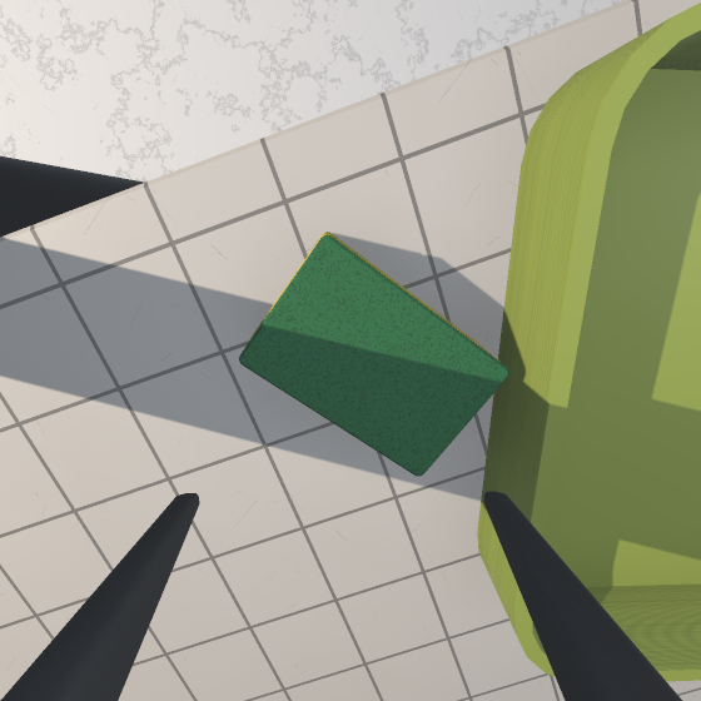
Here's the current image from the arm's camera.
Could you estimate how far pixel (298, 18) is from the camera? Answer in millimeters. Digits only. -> 770
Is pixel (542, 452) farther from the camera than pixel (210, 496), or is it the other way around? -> pixel (210, 496)
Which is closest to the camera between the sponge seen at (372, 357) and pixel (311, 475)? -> sponge seen at (372, 357)
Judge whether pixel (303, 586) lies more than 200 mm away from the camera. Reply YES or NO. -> YES
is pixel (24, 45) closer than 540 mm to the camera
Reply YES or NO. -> NO
